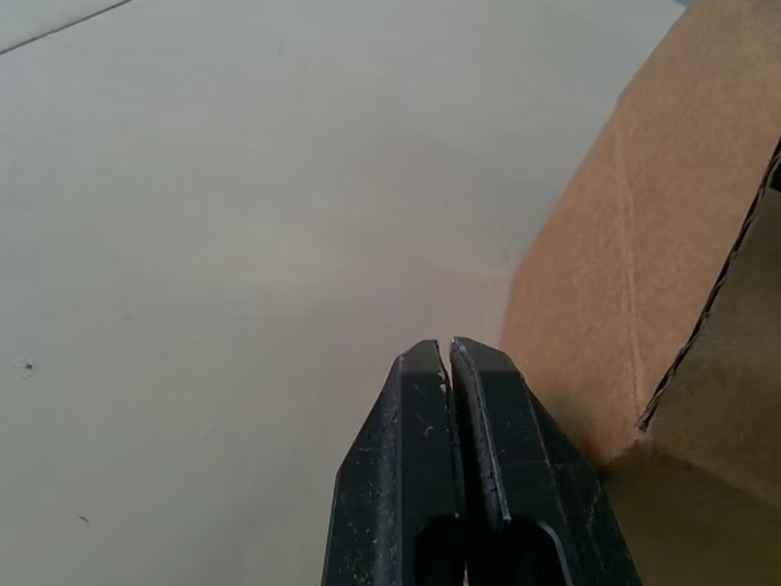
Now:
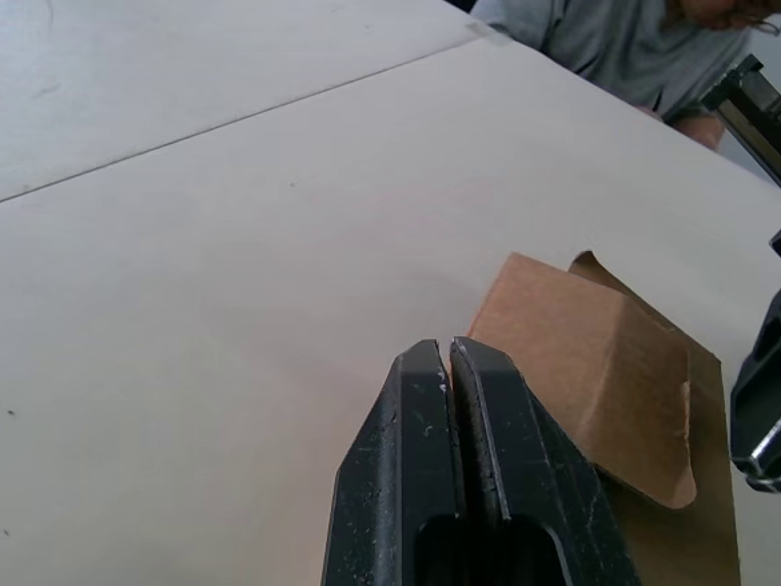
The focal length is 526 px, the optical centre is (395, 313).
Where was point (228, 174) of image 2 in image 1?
[197, 46]
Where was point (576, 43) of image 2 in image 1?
out of view
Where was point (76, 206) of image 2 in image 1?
[9, 98]
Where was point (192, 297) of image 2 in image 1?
[203, 205]
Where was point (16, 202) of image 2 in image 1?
out of view
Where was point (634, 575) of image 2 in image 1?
on the gripper
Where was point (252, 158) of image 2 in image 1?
[219, 24]
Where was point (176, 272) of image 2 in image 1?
[173, 176]
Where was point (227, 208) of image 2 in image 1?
[209, 90]
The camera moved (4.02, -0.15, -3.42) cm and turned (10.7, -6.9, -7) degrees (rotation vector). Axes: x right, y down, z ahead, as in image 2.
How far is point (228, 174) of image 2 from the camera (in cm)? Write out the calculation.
In image 1: (197, 46)
Lens distortion: small
Corrected for the turn = (197, 46) rotated by (-10.7, 6.9, 7) degrees = (302, 151)
Shift in x = 302 - 228 = 74 px
Pixels from centre = 302 - 395 = -93 px
Depth = (focal length · move right - pixels from centre · move ahead) / shift = (526 · 4.02 - (-93) · (-3.42)) / 74 = (2114.52 - 318.06) / 74 = 1796.46 / 74 = 24.3 cm
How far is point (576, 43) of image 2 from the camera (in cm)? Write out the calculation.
In image 1: out of view, so can't triangulate
Depth ≈ 87.8 cm
